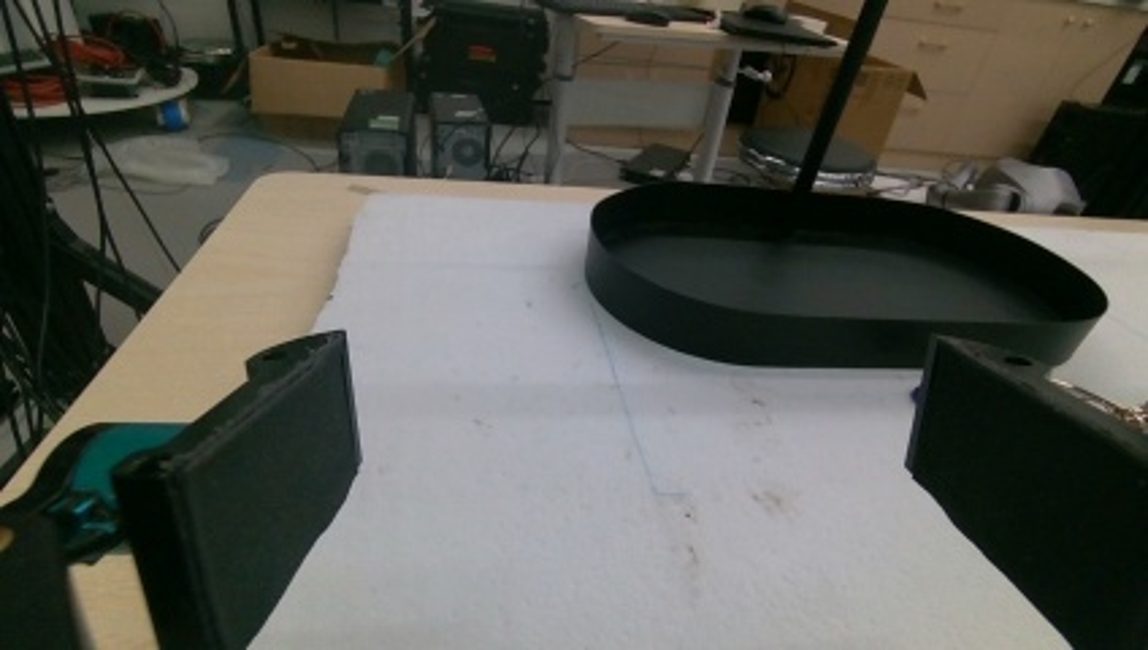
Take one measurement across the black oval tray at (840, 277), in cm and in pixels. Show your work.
Actual size ~ 29.0 cm
Edge pixels: (585, 262), (1106, 306)
Apparent size = sqrt((1106 - 585)**2 + (306 - 262)**2) = 523 px
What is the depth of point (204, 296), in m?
0.306
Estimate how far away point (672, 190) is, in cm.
38.9
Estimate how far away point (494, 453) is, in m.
0.218
